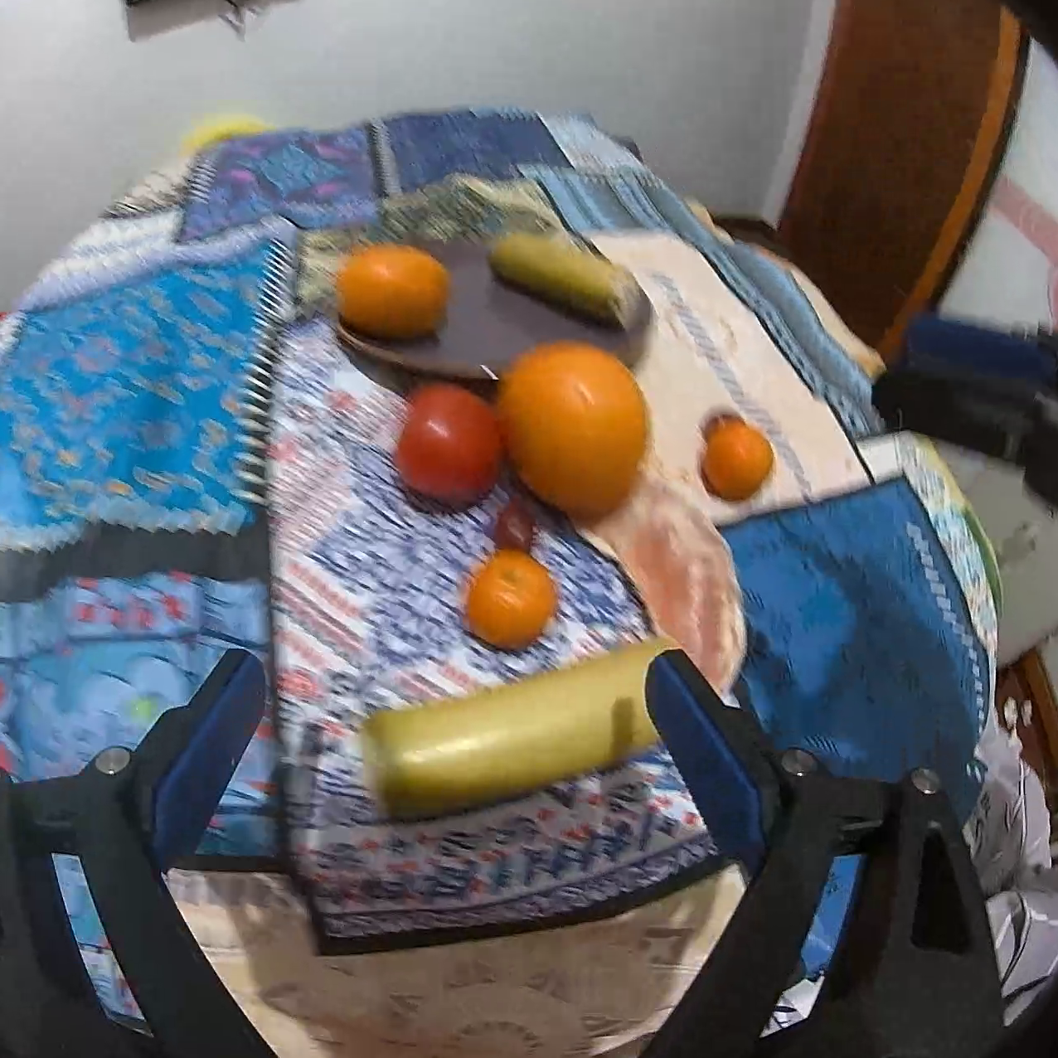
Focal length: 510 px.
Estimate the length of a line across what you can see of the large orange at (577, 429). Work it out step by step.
Physical span: about 5.5 cm
Endpoints: (507, 446), (647, 413)
Span in pixels = sqrt((647 - 507)^2 + (446 - 413)^2) = 144 px
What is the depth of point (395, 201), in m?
0.42
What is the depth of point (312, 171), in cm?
43.5
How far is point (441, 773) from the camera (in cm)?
13.1
